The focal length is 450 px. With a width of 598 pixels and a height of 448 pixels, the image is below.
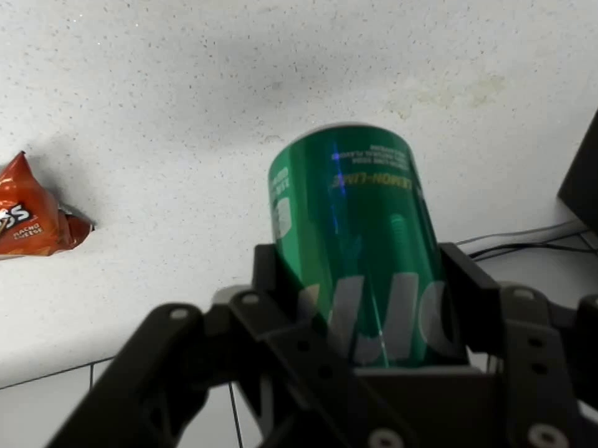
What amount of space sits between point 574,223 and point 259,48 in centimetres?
61.0

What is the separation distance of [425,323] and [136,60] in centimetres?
34.6

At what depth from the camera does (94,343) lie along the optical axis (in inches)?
25.53

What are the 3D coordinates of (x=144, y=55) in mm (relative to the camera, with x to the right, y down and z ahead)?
(-130, -143, 375)

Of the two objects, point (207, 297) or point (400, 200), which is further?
point (207, 297)

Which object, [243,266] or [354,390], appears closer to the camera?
[354,390]

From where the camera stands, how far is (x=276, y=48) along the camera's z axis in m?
0.404

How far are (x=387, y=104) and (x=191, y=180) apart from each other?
0.223 m

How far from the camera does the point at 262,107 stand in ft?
1.455

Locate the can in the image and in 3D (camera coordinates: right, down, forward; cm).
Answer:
(355, 211), at (1.7, -0.4, 13.9)

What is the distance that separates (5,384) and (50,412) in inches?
3.61

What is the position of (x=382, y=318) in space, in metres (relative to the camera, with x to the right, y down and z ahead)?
(0.022, 0.025, 0.124)

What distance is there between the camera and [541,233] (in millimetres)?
753

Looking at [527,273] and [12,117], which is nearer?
[12,117]

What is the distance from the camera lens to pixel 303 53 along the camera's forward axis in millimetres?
415

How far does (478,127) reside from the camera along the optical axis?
21.42 inches

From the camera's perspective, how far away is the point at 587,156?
0.614 metres

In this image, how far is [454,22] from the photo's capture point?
0.436 m
